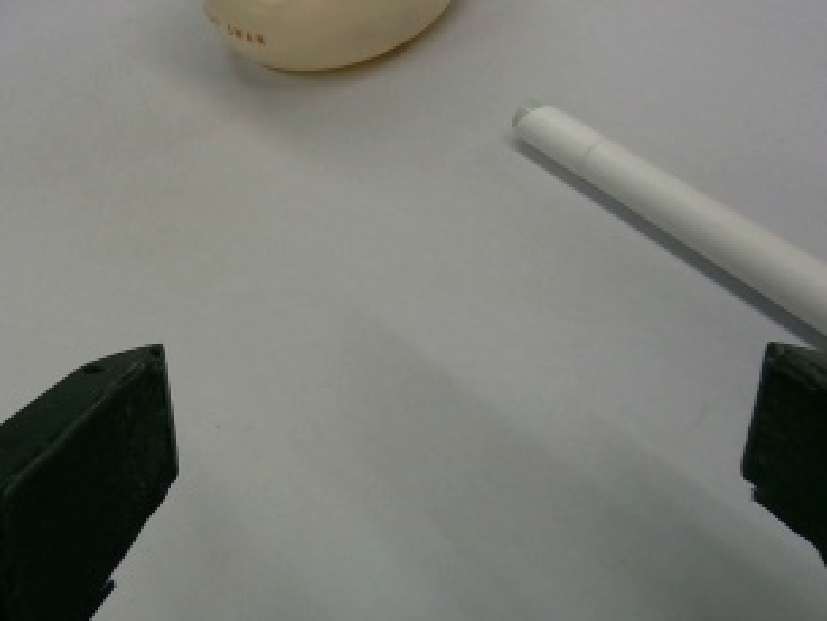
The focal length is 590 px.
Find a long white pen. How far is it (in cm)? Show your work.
Pixel: (749, 264)
Edge pixels: (740, 278), (767, 231)
Size in the image = √((767 − 740)² + (278 − 231)²) = 54 px
True size ≈ 1.3 cm
Distance = focal length × true size / size in the image = 590 × 1.3 / 54 = 14.2 cm
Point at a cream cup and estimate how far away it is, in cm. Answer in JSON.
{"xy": [324, 31], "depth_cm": 19.3}
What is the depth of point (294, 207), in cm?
18.5
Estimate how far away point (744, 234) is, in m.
0.142
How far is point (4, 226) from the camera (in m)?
0.208
